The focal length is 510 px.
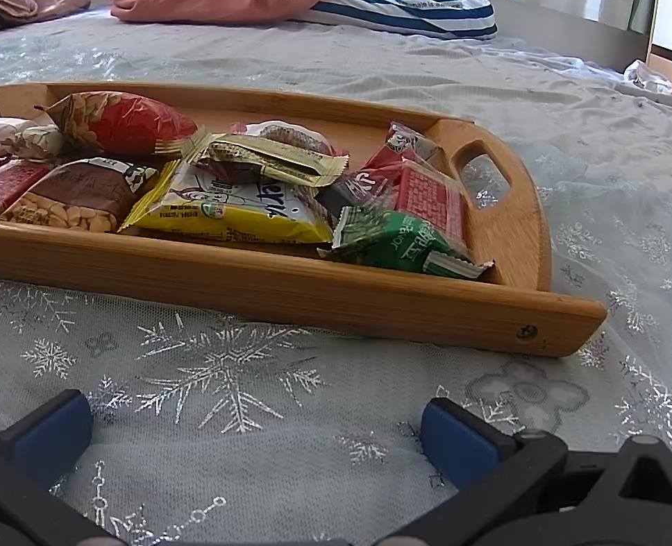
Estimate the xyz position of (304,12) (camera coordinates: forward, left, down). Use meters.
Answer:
(1.065, 0.054, -0.586)

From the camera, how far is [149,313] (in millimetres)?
173

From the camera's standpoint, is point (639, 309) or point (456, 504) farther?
point (639, 309)

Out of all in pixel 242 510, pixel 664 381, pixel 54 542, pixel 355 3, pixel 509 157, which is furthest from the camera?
pixel 355 3

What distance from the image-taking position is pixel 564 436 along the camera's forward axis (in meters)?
0.15

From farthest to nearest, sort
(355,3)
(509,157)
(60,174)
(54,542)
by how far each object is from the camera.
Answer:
1. (355,3)
2. (509,157)
3. (60,174)
4. (54,542)

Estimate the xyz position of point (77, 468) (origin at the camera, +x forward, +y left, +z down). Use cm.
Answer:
(11.6, 6.5, 5.1)

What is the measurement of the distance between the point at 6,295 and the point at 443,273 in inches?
6.47

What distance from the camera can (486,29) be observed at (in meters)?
1.20

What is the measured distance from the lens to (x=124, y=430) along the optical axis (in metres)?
0.13

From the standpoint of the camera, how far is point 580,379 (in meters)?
0.18

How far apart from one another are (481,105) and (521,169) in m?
0.34

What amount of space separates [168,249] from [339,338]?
66 mm

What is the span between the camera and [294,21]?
114.4 centimetres

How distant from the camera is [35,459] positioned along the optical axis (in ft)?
0.28

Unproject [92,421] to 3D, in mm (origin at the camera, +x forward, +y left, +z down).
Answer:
(130, 67, 42)

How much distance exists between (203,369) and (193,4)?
3.433ft

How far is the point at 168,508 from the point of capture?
112 millimetres

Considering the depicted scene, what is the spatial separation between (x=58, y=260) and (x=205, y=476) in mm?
101

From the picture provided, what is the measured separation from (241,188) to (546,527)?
0.20m

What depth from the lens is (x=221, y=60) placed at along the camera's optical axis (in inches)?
21.97

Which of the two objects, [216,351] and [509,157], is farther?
[509,157]
